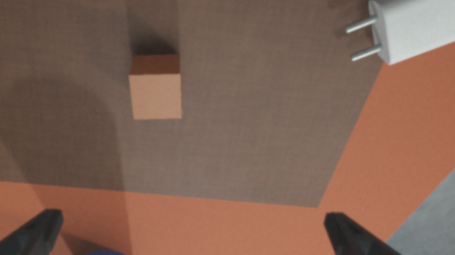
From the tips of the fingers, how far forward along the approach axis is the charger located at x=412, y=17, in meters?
~0.117 meters
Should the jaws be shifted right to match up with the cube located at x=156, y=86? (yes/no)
No
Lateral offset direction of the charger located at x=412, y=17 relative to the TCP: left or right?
Right
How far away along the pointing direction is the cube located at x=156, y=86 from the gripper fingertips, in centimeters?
~10.7 centimeters
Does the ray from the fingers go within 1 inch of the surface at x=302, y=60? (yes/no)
No
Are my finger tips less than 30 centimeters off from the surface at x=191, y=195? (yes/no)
Yes
